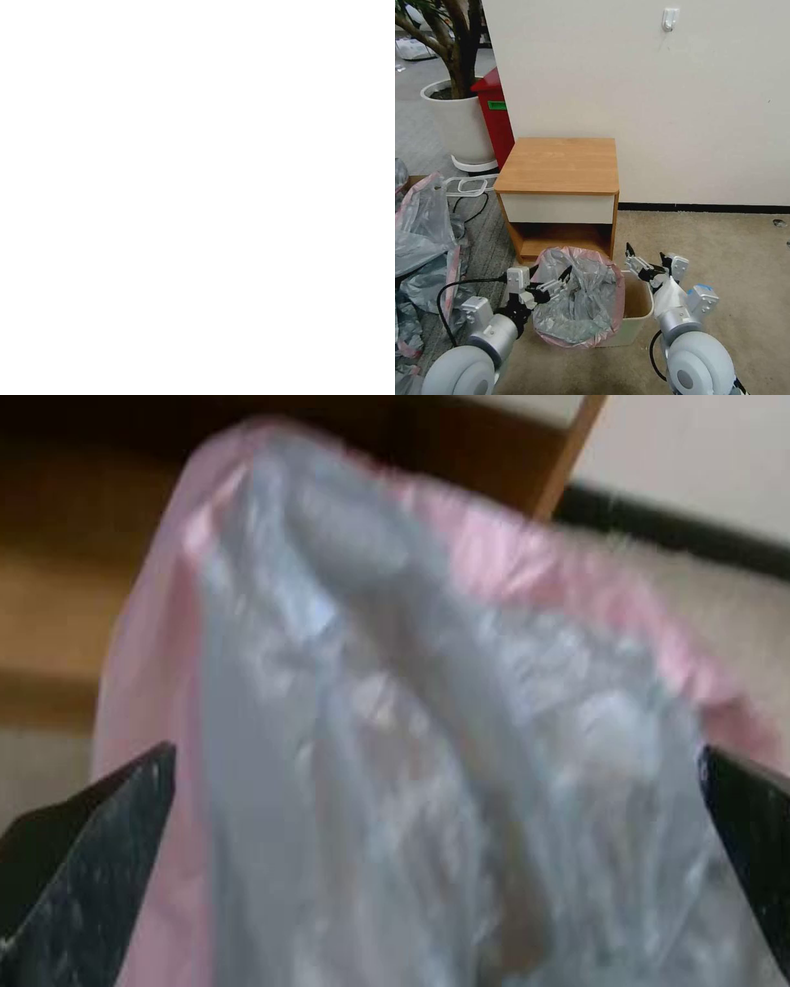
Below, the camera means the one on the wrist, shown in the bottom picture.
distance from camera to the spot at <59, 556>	0.46 m
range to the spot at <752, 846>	0.11 m
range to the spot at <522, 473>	0.43 m
